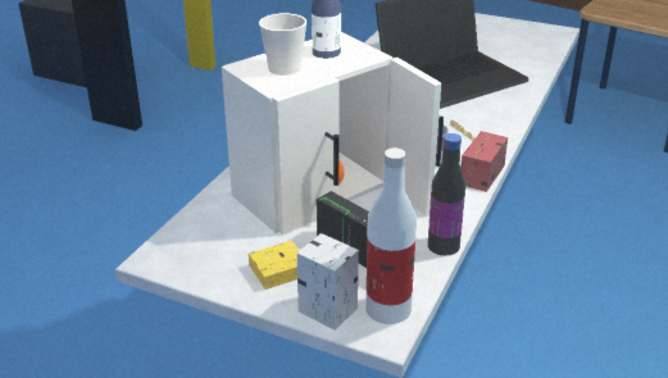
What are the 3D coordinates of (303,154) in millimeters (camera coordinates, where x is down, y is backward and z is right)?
(-63, -1446, -56)

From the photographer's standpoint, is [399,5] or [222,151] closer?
[399,5]

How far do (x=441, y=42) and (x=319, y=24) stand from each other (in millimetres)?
750

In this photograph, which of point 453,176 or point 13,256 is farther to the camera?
point 13,256

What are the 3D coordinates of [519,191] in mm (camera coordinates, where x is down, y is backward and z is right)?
(8, -2723, 633)

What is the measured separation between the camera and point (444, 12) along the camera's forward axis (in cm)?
211.7

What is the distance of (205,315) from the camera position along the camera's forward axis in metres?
2.208

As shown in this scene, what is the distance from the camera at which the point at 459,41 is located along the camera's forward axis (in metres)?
2.166

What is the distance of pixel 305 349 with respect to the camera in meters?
2.103

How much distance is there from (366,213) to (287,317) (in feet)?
0.762

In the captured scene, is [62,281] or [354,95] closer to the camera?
[354,95]

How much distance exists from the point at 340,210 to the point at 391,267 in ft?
0.687

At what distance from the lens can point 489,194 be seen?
1.627m

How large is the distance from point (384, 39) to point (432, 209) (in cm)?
75.1

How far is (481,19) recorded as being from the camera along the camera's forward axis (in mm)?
2433

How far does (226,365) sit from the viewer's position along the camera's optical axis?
2053 millimetres

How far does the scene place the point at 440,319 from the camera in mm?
2196

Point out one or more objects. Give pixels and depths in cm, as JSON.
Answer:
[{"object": "box", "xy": [484, 160], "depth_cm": 159.7}, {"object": "laptop", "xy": [442, 42], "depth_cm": 213.8}, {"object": "bottle", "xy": [448, 200], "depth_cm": 139.1}]
